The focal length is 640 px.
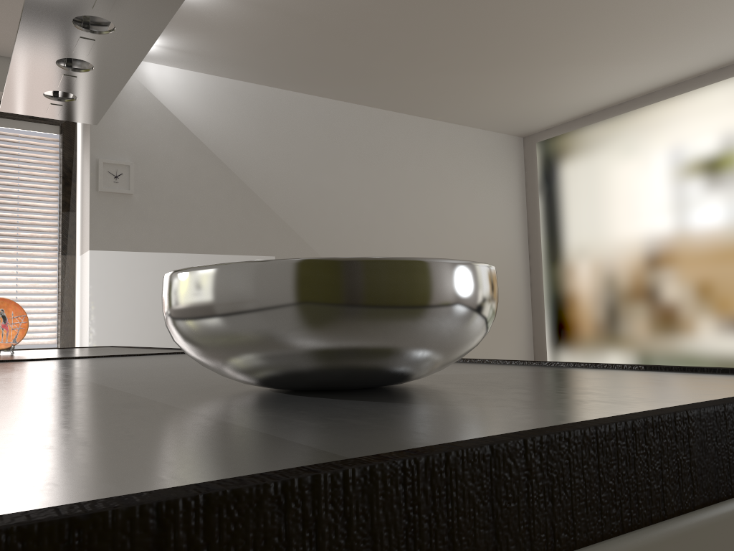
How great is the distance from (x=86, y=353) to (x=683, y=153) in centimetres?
384

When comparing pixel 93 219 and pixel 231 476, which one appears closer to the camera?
pixel 231 476

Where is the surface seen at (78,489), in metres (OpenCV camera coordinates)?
(-0.10, 0.08, 0.22)

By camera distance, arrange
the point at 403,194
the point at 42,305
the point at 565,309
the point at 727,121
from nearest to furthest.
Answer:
1. the point at 42,305
2. the point at 727,121
3. the point at 403,194
4. the point at 565,309

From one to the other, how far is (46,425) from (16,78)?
1.95 meters

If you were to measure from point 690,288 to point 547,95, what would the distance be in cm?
160

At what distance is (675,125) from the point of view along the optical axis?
4.24 metres

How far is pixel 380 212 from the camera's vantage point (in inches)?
178

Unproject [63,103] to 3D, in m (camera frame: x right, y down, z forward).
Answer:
(-1.05, -0.59, 2.20)

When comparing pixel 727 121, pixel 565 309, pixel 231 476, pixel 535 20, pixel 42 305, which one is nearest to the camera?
pixel 231 476

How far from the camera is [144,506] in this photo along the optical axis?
187mm

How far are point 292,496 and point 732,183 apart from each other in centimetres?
440

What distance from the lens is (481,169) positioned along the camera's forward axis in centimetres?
509

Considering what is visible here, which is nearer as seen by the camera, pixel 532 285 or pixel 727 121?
pixel 727 121

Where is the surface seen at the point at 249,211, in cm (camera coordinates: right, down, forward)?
(-73, -40, 396)

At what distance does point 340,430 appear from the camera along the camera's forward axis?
13.2 inches

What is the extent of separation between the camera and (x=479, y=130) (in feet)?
16.8

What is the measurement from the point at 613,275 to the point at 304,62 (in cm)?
264

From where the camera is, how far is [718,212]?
3991mm

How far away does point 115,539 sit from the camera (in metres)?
0.18

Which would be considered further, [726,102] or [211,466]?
[726,102]

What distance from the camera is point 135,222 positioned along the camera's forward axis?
3568 mm

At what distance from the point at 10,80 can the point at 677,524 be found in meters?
2.22
